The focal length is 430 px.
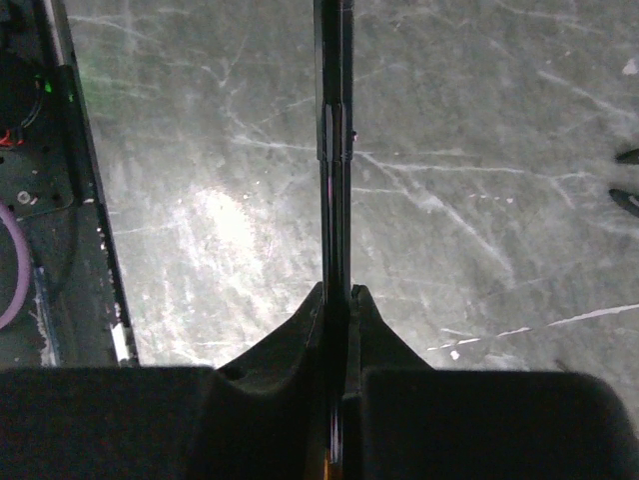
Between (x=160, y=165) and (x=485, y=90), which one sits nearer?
(x=485, y=90)

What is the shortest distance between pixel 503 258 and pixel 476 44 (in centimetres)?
16.9

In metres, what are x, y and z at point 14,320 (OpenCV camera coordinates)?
(-0.254, 0.067, 0.385)

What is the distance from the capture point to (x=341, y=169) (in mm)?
101

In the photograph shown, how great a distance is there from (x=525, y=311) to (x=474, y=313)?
39 mm

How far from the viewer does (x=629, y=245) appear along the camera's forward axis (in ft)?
1.019

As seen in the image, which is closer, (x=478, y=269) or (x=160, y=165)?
(x=478, y=269)

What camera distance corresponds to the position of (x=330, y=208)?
105 mm

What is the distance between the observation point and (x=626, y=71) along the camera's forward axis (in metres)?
0.309

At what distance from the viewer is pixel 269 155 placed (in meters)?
0.355

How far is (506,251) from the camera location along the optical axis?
32.6cm

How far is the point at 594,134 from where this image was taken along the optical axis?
314mm

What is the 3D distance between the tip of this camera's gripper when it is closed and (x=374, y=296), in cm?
19.8

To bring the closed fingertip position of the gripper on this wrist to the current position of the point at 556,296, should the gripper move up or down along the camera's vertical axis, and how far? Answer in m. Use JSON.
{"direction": "down", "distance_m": 0.026}

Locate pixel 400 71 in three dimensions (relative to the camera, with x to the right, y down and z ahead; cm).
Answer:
(6.5, -13.3, 33.7)

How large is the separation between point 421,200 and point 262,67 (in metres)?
0.168

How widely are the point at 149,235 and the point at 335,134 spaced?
30.9 centimetres

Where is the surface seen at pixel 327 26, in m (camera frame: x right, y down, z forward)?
(0.002, -0.045, 0.090)

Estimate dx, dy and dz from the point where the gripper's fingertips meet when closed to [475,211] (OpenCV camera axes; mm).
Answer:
(114, -40, 180)

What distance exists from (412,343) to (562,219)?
0.151m

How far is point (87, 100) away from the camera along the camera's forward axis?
1.243 ft

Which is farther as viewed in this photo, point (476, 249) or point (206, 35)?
point (206, 35)

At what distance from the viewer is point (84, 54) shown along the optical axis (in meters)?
0.379

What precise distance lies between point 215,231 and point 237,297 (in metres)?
0.057

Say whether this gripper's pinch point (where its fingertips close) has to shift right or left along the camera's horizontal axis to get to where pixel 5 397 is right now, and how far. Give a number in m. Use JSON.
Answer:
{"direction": "left", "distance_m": 0.032}
